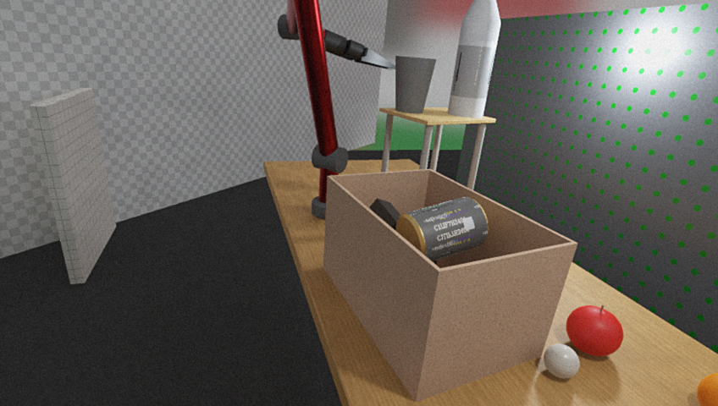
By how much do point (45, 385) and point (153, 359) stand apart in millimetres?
357

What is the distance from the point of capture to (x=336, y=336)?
1.700 ft

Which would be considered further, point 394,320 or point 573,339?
point 573,339

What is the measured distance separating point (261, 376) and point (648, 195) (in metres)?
1.429

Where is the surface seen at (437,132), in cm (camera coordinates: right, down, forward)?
(19.2, -17.3, 94.1)

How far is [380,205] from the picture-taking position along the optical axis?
0.581 meters

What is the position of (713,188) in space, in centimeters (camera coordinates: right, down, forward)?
(67.0, -2.8, 72.6)

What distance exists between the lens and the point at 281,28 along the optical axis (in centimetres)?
90.9

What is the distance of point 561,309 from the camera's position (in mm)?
614

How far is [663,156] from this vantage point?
2.644 feet

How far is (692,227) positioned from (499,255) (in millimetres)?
501

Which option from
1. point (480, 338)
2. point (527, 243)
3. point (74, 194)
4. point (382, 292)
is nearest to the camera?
point (480, 338)

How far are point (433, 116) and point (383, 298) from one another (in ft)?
1.475

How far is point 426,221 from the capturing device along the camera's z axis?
0.501 metres

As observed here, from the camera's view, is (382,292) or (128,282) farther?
(128,282)

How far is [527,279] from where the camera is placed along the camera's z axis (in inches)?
17.11

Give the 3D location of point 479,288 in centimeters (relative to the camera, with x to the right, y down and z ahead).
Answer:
(12.7, 9.0, 40.3)

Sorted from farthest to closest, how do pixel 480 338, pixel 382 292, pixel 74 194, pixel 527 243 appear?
pixel 74 194, pixel 527 243, pixel 382 292, pixel 480 338

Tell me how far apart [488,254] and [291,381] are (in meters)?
1.230

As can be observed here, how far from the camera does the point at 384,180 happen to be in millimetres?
661

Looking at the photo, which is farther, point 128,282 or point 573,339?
point 128,282

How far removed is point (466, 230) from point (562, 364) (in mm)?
194

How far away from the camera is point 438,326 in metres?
0.397
